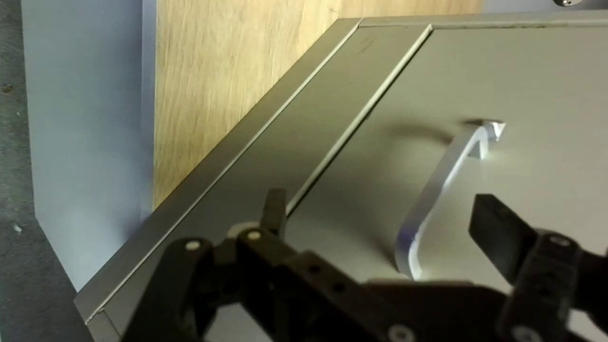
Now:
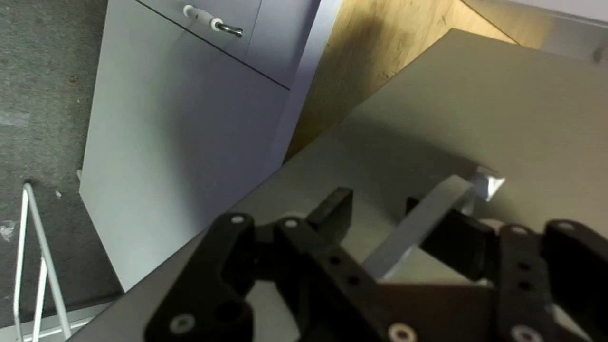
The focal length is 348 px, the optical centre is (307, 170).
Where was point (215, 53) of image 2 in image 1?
out of view
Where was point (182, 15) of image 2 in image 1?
out of view
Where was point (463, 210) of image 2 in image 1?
on the gripper
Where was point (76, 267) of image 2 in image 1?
[59, 316]
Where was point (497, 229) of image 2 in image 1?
on the gripper
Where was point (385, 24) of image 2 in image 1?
out of view
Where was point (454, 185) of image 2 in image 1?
moved
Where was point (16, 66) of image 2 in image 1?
out of view
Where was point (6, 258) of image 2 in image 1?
out of view
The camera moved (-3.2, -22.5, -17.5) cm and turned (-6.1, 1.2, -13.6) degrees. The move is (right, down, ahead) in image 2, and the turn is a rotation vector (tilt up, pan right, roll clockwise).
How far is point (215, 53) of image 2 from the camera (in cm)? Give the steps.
Same point in image 1: out of view, so can't triangulate
Estimated depth ~ 52.0 cm
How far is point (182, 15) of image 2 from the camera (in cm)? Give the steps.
Same point in image 1: out of view, so can't triangulate
Estimated depth ~ 57.2 cm
